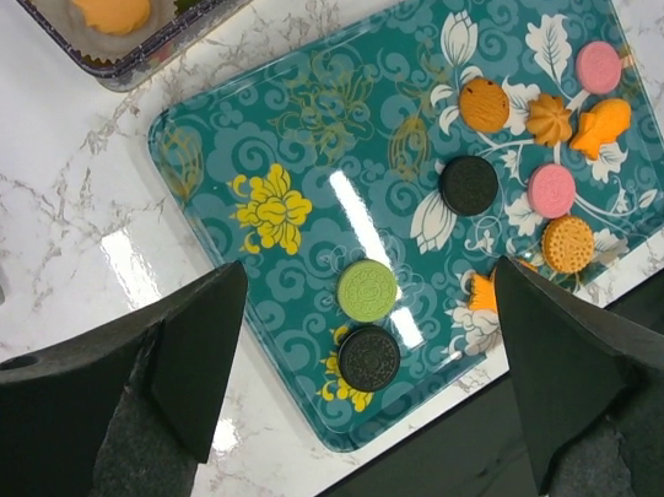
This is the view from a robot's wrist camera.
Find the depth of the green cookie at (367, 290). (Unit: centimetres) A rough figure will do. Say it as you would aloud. thirty-four centimetres
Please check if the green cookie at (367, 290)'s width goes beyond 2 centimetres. yep
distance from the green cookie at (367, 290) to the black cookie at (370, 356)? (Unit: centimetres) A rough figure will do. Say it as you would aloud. five centimetres
